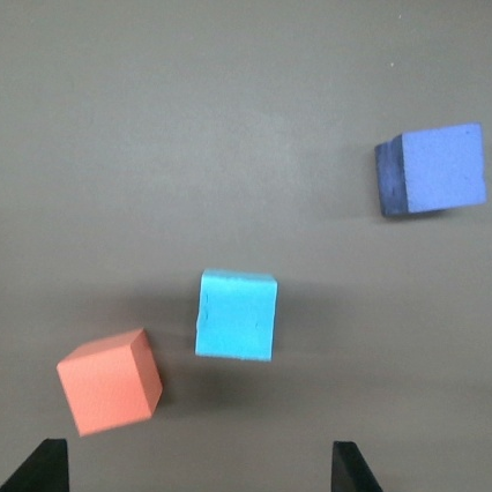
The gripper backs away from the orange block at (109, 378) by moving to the right.
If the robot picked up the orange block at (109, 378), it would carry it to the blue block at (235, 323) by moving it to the right in the frame.
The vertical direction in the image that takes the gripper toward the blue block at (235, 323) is up.
